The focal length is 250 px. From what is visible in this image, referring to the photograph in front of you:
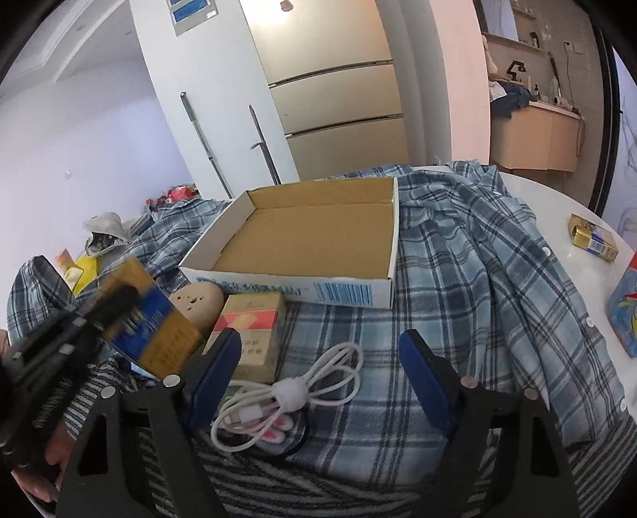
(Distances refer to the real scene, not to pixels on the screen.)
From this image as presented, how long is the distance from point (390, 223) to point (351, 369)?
188 mm

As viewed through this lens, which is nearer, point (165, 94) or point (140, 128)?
point (165, 94)

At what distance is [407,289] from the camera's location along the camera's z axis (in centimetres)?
21.3

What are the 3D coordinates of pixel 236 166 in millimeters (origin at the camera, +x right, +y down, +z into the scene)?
(-567, -697, 1556)

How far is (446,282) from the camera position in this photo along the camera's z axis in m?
0.206

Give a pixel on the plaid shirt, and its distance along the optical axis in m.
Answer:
[478,279], 0.182 m

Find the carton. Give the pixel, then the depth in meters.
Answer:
(153,323), 0.139 meters

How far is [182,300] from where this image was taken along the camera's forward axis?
0.230 m

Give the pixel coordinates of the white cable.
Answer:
[287, 399]

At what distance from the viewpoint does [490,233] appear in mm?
199

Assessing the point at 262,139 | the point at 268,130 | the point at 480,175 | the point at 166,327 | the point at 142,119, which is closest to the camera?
the point at 166,327

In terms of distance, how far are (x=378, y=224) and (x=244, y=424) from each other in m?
0.255

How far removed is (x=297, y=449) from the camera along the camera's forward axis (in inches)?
5.05

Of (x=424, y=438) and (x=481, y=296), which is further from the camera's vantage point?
(x=481, y=296)

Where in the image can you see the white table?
[557, 207]

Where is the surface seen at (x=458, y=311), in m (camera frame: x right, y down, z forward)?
(0.120, 0.039, 0.182)

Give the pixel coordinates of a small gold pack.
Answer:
(593, 237)

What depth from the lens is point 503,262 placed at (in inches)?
7.03

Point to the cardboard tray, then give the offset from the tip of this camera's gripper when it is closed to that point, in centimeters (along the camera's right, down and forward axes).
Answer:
(307, 235), offset (-1.4, -7.5, 17.8)

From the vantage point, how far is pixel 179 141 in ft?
4.617

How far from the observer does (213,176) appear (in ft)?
5.283

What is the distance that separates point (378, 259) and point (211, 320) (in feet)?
0.576

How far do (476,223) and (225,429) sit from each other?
11.86 inches
